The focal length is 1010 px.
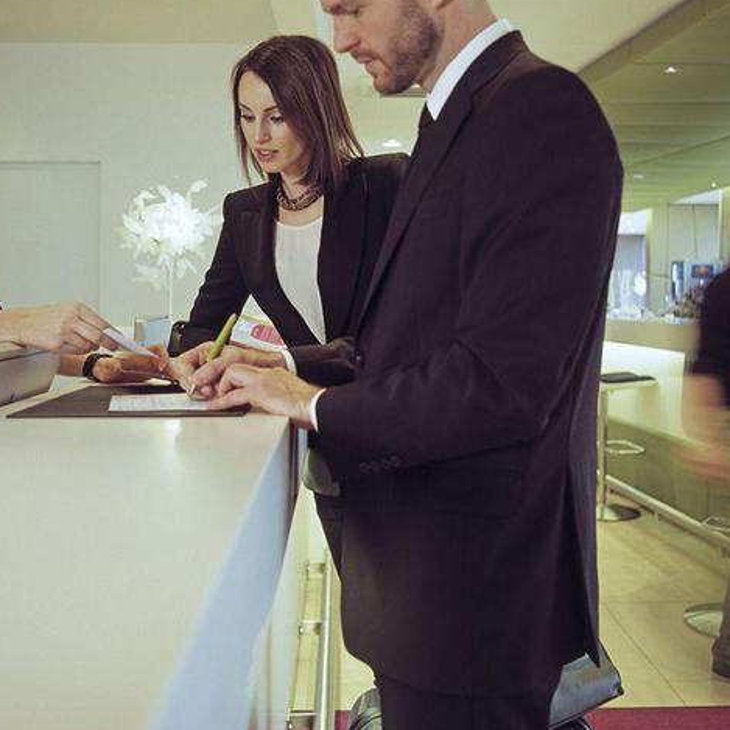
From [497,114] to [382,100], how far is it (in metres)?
7.66

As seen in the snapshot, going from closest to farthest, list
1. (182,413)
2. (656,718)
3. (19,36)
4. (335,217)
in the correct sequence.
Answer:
(182,413), (335,217), (656,718), (19,36)

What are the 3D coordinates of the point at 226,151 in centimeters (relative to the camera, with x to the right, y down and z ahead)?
(-111, -171, 798)

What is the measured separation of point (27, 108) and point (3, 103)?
19cm

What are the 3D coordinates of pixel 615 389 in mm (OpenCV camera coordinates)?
(1449, 139, 5884)

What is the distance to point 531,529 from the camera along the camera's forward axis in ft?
3.69

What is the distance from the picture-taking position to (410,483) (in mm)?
1158

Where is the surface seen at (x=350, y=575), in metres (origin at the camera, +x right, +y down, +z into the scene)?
(-0.02, 0.25, 1.26)

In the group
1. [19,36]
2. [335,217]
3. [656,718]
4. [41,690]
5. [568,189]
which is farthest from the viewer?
[19,36]

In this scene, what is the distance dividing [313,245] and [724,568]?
11.5ft

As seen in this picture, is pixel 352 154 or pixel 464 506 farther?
pixel 352 154

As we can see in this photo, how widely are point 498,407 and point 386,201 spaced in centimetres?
115

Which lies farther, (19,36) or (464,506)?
(19,36)

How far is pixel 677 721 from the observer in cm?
314

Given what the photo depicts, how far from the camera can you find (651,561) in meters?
4.98

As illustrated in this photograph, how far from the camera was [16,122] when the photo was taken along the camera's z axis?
7991 mm

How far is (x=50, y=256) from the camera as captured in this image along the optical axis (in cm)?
827

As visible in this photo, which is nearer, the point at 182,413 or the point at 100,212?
the point at 182,413

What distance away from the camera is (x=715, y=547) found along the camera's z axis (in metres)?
5.22

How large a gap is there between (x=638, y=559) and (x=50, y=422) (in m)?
4.21

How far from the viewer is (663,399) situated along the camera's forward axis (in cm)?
579

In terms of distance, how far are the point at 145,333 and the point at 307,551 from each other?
2.90ft

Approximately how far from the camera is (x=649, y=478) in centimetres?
608
